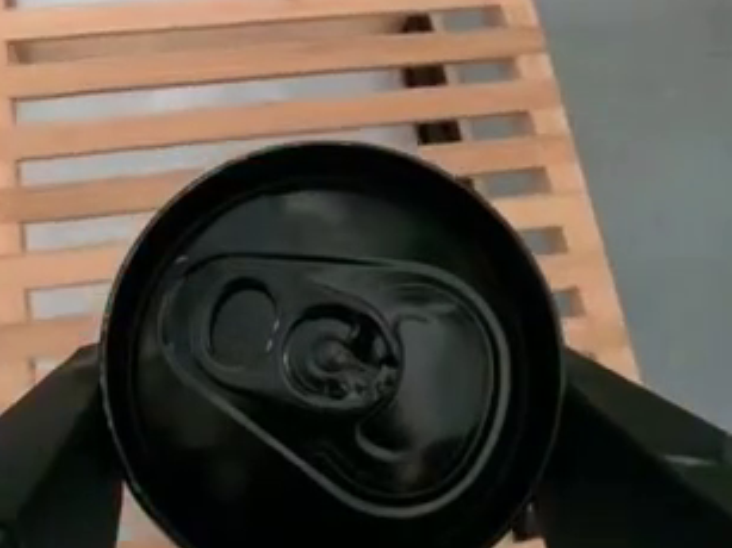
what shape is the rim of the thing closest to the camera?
It's round, like a circle.

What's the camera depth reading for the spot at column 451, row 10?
The distance between the lens and the spot at column 451, row 10 is 362 mm.

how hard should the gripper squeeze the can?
gently, so it doesn't dent

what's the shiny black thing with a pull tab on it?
a drink can, seen from above

